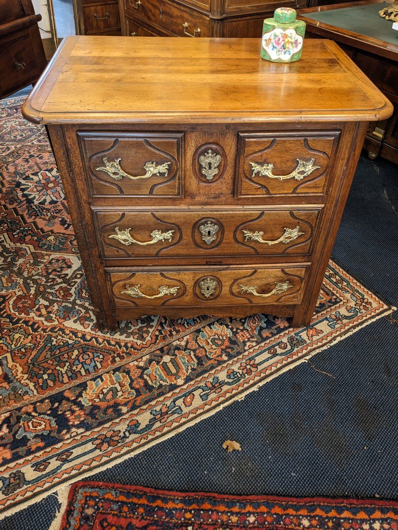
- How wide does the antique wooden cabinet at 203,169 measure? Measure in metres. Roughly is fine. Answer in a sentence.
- Measured across, the antique wooden cabinet at 203,169 comes to 0.8 m.
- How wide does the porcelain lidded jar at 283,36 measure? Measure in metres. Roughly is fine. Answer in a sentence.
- Measured across, the porcelain lidded jar at 283,36 comes to 0.1 m.
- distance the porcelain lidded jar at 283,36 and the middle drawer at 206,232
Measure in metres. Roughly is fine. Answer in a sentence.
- Between the porcelain lidded jar at 283,36 and the middle drawer at 206,232, the distance is 0.5 m.
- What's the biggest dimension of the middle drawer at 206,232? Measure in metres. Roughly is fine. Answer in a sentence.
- Measured end to end, the middle drawer at 206,232 is approximately 0.6 m.
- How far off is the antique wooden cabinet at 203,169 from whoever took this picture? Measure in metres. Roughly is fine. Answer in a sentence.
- Judging by eye, the antique wooden cabinet at 203,169 is 1.5 m from the camera.
